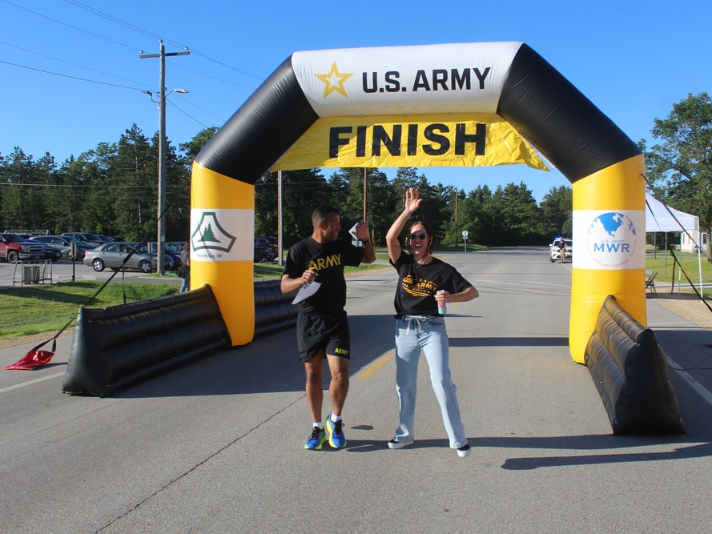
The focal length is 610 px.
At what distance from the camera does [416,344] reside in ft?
15.4

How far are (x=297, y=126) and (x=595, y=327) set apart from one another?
5096 millimetres

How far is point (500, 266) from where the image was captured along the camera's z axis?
36599mm

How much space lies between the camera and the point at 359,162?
9.34 metres

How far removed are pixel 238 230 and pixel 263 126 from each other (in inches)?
65.0

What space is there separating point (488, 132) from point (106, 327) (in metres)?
5.91

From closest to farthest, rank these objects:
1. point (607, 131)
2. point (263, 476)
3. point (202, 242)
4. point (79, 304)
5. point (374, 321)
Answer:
point (263, 476)
point (607, 131)
point (202, 242)
point (374, 321)
point (79, 304)

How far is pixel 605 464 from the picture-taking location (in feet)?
15.0

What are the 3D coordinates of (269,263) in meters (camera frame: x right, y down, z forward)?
(-5.20, -0.19, 36.62)

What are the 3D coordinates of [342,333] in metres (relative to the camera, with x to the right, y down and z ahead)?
(-0.11, 0.53, 4.87)

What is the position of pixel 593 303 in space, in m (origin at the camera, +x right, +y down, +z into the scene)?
(3.16, 0.49, 8.00)

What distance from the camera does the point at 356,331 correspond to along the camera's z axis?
36.9 feet

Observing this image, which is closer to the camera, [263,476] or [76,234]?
[263,476]

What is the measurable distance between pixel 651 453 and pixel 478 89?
5321 mm

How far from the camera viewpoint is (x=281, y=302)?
446 inches

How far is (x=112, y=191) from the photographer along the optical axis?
7107cm

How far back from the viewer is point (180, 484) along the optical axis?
166 inches

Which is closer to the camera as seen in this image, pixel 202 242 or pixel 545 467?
pixel 545 467

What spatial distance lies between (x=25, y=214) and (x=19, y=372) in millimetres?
77448

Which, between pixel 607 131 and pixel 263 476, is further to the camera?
pixel 607 131

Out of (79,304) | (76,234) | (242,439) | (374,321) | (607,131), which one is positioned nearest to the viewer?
(242,439)

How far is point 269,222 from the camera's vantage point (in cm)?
5992

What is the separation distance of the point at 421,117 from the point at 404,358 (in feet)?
17.5
